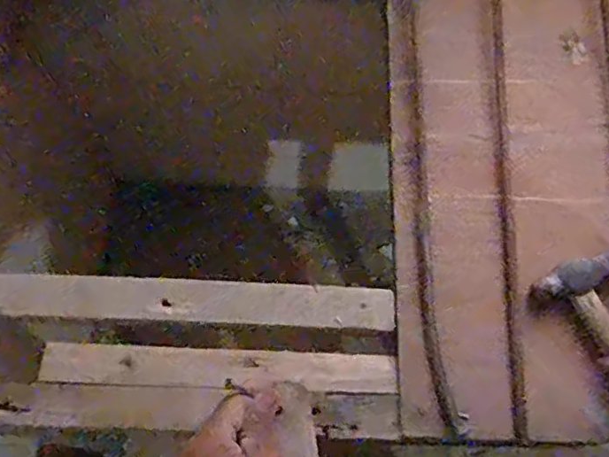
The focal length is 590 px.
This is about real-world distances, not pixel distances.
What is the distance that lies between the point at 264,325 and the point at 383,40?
0.349 m

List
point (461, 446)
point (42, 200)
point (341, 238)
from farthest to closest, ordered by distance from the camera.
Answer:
point (42, 200) > point (341, 238) > point (461, 446)

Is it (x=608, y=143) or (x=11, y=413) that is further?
(x=608, y=143)

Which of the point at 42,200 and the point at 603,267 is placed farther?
the point at 42,200

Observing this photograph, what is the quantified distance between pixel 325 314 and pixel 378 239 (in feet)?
0.293

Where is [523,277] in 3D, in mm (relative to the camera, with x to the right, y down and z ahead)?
(207, 47, 554)

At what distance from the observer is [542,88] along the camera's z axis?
638mm

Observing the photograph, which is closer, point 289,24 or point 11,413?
point 11,413

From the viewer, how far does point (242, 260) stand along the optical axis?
57.5 centimetres

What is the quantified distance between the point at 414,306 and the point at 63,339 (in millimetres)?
328

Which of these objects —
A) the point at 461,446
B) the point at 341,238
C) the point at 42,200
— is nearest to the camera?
the point at 461,446

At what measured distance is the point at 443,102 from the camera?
0.622 meters

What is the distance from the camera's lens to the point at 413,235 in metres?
0.568

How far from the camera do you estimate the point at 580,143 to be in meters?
0.608

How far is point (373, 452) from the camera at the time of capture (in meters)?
0.507

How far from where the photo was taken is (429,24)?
663mm

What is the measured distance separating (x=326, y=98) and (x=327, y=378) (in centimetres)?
30.3

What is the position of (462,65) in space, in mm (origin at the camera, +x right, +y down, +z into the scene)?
(173, -178, 641)

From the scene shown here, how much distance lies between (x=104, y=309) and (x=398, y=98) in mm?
370

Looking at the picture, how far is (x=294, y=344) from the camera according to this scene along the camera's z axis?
0.541 metres

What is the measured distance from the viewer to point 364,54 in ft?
2.164

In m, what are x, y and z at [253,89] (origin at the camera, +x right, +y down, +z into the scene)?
(-0.059, -0.161, 0.681)
